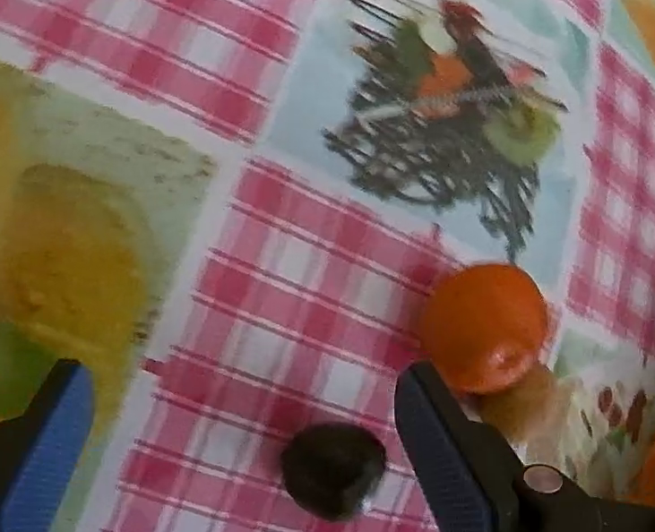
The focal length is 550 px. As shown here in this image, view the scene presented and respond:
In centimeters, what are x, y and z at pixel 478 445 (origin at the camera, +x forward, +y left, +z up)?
(9.1, -2.7, -3.1)

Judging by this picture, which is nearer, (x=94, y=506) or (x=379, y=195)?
(x=94, y=506)

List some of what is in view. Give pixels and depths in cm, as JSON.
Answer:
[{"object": "orange", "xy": [484, 325], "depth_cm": 13.9}, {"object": "small dark fruit", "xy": [333, 468], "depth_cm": 13.2}]

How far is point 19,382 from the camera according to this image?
0.117 metres

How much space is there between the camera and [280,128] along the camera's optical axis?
0.488 feet

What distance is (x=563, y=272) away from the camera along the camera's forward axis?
0.619 feet

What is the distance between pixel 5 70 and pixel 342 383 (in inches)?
4.93

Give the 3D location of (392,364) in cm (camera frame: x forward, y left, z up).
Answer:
(15.8, -1.9, -2.9)

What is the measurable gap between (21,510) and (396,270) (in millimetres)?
119

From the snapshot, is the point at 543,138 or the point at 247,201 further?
the point at 543,138

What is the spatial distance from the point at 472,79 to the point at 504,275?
0.243 ft

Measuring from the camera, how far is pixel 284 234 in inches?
5.81

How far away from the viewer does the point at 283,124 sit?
14.9cm

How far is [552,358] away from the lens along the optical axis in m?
0.185

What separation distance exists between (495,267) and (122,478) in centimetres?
11.2

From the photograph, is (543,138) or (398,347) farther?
(543,138)

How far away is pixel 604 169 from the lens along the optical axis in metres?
0.203

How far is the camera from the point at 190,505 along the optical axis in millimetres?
132
